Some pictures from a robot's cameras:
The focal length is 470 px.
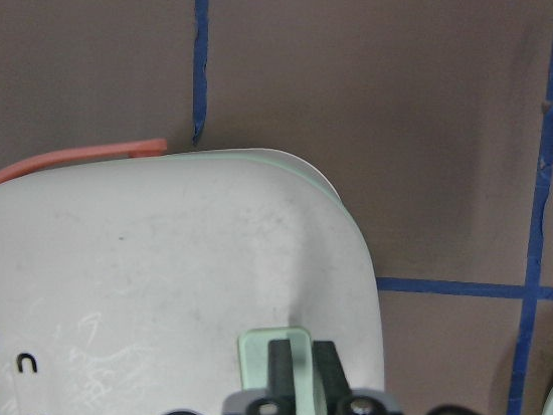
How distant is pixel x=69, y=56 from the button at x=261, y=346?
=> 11.0 inches
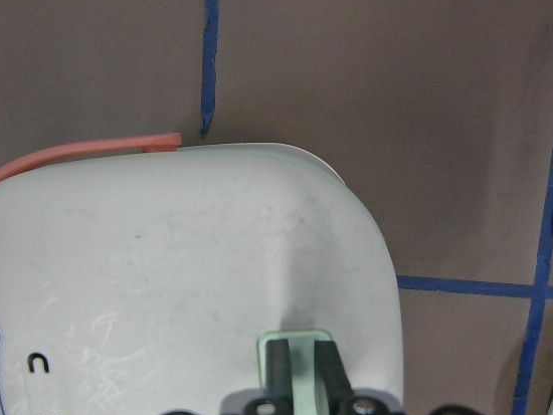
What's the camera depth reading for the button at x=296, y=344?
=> 6.4 inches
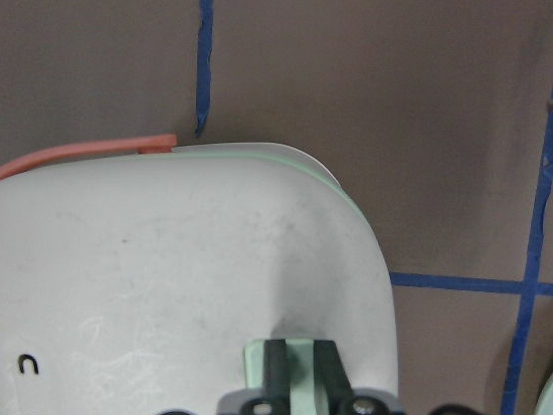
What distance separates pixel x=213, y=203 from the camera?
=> 6.4 inches
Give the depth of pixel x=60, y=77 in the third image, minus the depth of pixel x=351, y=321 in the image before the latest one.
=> 6.6 inches
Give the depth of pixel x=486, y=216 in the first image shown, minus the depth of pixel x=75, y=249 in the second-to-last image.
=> 6.8 inches
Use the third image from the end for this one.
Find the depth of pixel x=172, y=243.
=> 6.5 inches
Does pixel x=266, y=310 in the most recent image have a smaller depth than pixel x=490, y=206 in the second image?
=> yes
